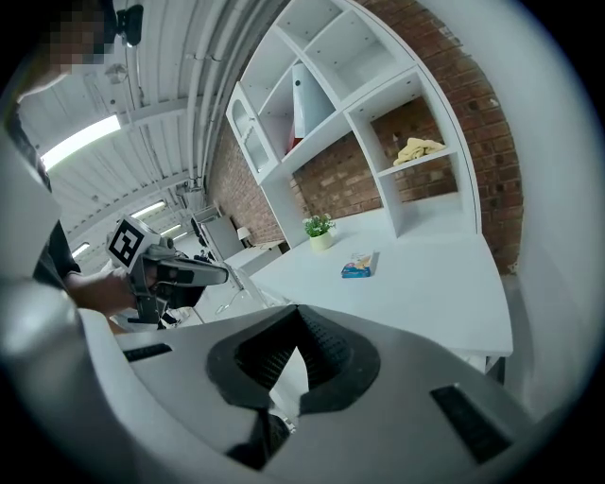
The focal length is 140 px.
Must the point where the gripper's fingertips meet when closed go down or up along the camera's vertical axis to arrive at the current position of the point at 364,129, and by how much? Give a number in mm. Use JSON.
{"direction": "up", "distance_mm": 455}

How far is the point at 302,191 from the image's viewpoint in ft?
3.698

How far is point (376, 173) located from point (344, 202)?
1.620 ft

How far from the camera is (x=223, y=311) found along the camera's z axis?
2.171 meters

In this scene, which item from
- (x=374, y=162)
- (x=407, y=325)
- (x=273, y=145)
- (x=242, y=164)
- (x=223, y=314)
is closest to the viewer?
(x=407, y=325)

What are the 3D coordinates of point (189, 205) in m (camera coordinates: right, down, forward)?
(-3.581, -1.044, 3.958)

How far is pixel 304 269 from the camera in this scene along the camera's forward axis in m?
0.626

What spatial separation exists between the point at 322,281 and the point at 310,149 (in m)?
0.650

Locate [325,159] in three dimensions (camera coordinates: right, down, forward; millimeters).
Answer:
(177, -506, 845)

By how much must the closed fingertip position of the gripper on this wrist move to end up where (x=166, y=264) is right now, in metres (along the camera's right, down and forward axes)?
(-0.179, -0.015, 0.050)

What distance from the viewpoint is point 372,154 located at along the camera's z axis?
42.7 centimetres

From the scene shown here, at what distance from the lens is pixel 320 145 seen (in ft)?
2.167

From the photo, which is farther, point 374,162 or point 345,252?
point 345,252

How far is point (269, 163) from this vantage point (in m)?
0.743

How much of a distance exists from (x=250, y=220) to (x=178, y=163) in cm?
220.0

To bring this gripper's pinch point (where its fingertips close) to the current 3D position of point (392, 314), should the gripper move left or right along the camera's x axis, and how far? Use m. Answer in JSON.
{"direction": "right", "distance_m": 0.196}

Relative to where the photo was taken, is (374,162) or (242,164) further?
(242,164)

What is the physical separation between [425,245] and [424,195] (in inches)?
14.39

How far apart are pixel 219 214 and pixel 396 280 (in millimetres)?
3734

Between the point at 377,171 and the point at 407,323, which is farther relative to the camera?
the point at 377,171

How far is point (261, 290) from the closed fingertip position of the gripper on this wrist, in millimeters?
754

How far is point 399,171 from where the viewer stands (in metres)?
0.584

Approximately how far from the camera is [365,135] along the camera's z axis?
42.2 cm

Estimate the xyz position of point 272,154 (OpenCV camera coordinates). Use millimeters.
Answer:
(-138, -446, 696)

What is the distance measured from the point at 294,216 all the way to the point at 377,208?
586mm

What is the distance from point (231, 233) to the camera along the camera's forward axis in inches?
110.27

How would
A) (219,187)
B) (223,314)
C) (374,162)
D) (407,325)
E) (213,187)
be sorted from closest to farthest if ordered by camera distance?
(407,325) < (374,162) < (223,314) < (219,187) < (213,187)
